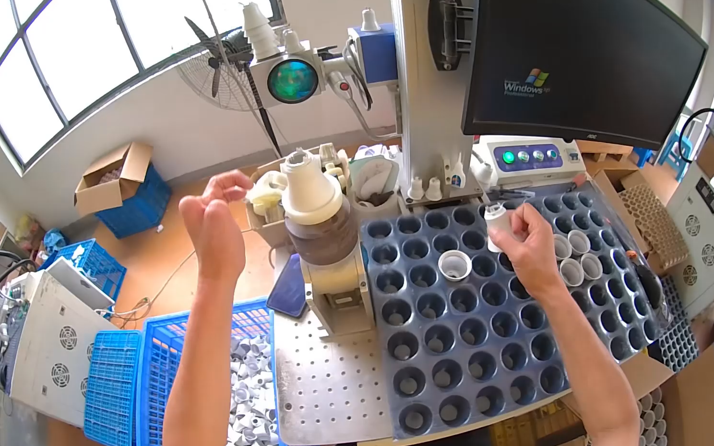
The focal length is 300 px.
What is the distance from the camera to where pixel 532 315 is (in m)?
0.398

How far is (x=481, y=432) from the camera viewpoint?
0.402 m

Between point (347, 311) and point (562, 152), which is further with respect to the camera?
point (562, 152)

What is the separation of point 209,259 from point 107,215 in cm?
235.3

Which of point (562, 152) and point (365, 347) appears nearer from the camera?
point (365, 347)

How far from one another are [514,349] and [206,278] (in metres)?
0.425

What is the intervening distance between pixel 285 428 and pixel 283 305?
0.220 meters

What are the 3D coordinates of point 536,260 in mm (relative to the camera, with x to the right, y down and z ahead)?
(215, 38, 304)

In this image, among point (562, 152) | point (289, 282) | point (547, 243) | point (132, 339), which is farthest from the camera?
point (132, 339)

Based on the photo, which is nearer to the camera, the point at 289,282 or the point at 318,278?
the point at 318,278

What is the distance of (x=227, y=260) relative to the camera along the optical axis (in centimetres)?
24.2

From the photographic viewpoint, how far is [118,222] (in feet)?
5.753

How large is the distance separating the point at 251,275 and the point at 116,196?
1.183 meters

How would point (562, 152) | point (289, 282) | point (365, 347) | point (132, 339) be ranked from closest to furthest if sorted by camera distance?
point (365, 347) → point (289, 282) → point (562, 152) → point (132, 339)

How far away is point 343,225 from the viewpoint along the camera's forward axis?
1.034ft

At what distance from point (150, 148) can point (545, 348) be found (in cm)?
257.2

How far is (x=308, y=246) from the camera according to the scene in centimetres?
32.4

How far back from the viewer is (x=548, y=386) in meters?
0.342

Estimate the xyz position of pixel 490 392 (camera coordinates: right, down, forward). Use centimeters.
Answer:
(19.0, 23.1, 33.1)

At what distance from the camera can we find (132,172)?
5.362 feet

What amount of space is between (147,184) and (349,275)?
2.356 m

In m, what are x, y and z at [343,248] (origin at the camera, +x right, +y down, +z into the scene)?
(-0.015, 0.029, 0.328)

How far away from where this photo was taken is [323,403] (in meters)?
0.390
